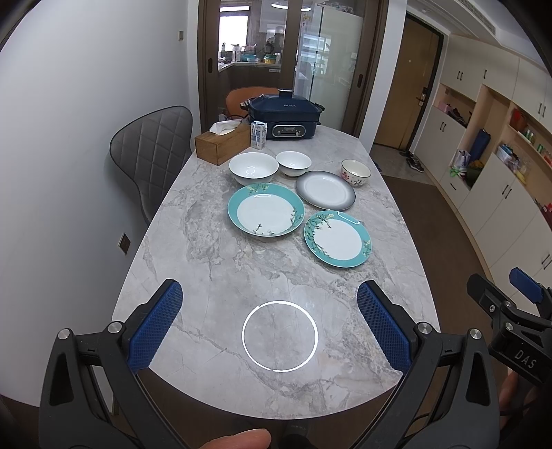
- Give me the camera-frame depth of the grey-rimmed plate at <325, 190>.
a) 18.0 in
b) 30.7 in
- b
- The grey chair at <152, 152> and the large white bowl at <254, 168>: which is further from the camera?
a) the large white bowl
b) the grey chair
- b
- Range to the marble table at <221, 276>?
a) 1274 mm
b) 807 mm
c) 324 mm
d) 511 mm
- d
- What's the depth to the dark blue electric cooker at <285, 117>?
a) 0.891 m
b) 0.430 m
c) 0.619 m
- a
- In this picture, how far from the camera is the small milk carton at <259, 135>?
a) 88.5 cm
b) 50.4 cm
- a
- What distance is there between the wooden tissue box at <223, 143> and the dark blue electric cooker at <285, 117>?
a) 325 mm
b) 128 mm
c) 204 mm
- a
